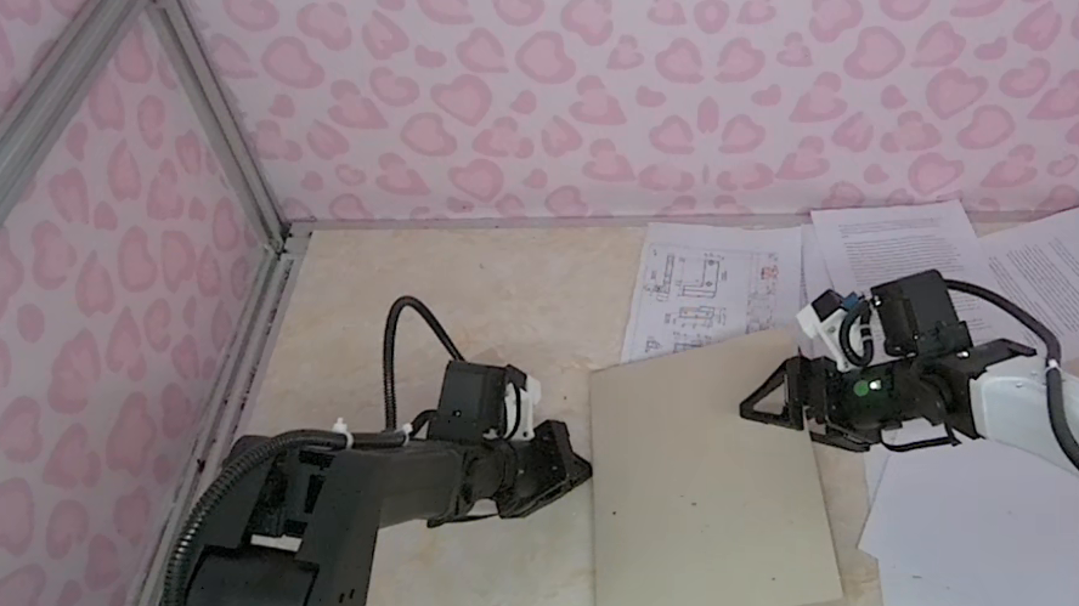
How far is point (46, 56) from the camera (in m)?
0.826
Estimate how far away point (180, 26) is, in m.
1.009
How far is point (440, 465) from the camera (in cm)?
70.4
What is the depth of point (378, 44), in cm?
106.4
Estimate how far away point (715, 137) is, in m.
1.170
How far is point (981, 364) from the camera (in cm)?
70.5
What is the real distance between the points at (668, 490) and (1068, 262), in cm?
62.1
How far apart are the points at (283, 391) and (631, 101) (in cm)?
54.4
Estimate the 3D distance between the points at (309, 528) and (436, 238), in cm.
74.8
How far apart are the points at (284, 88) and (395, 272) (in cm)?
26.3
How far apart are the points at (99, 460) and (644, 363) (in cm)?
57.9
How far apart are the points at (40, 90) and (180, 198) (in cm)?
28.0
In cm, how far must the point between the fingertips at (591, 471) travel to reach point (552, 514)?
7.0
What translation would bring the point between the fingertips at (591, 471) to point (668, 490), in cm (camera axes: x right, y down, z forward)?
8.4, 1.6, -2.0
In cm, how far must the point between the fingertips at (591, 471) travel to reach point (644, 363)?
16.0
